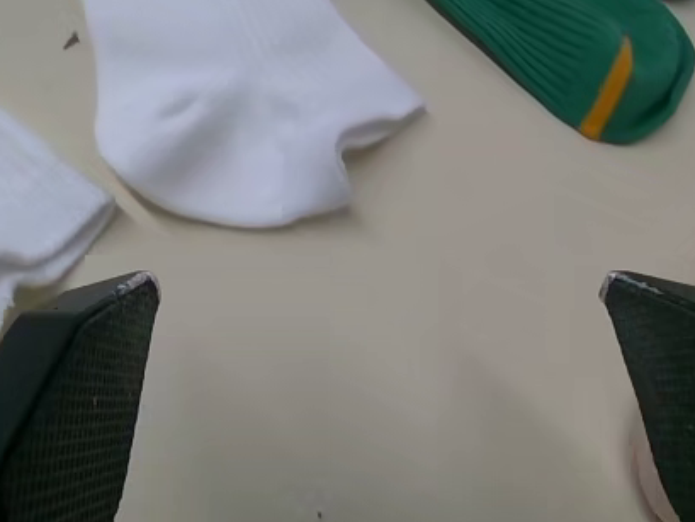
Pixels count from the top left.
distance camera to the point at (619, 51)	23 cm
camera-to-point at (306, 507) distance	16 cm
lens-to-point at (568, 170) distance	23 cm
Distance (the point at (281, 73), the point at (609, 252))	12 cm
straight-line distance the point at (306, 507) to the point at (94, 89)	14 cm
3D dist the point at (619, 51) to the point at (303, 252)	14 cm
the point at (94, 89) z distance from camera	20 cm
